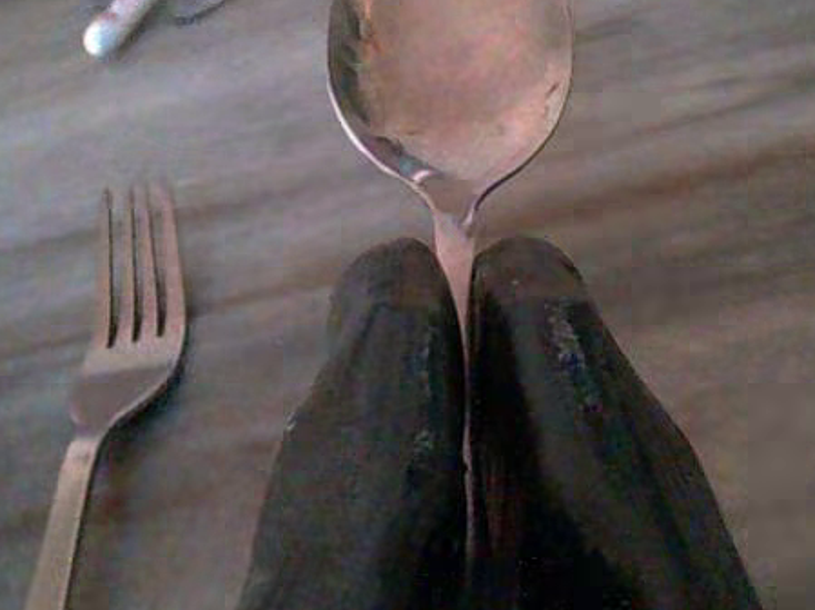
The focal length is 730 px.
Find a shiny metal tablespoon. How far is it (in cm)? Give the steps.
Pixel: (449, 11)
Endpoints: (327, 79), (572, 79)
Apparent size = 572 - 327 = 245 px
Real size ≈ 4.2 cm
Depth = focal length × real size / apparent size = 730 × 4.2 / 245 = 12.5 cm
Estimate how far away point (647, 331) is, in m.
0.13
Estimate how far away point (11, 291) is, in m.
0.18
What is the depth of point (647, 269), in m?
0.14
